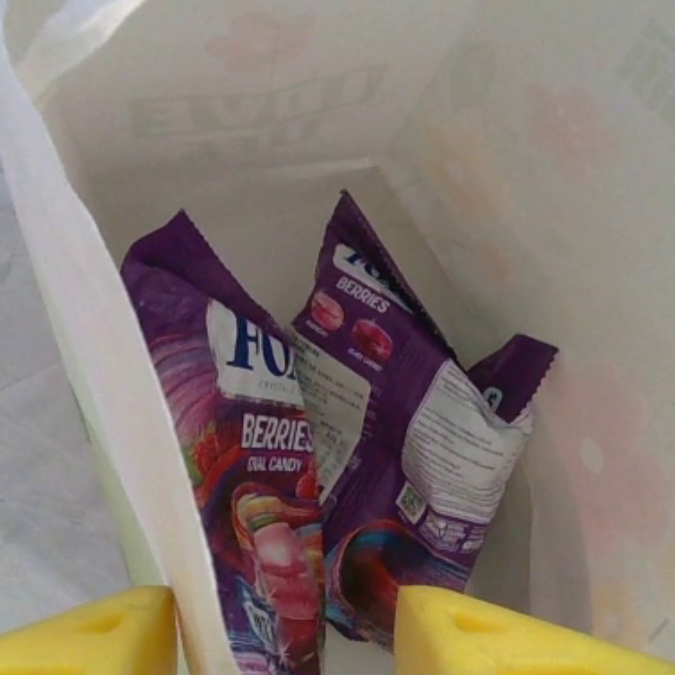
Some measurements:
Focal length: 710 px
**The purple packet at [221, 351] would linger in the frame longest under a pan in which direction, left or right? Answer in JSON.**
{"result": "left"}

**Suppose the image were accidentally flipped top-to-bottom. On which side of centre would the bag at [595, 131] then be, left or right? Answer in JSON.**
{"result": "right"}

